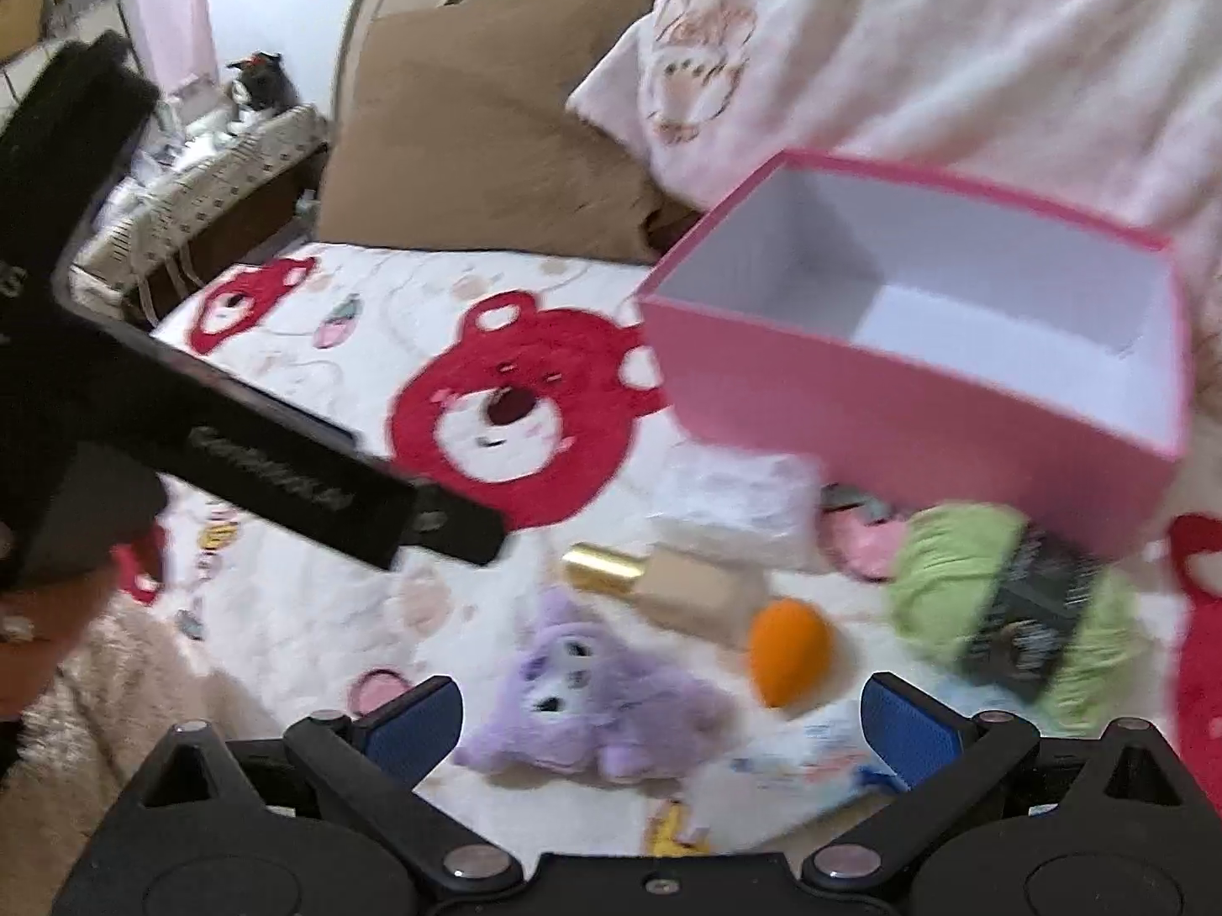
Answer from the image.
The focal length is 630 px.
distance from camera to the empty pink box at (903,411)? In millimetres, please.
276 mm.
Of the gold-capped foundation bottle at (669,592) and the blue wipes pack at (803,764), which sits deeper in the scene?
The gold-capped foundation bottle.
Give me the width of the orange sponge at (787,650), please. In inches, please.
1.5 in.
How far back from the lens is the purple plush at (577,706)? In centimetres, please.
26.2 cm.
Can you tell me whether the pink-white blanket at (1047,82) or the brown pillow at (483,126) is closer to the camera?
The pink-white blanket.
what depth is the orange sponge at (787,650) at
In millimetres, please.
272 mm.
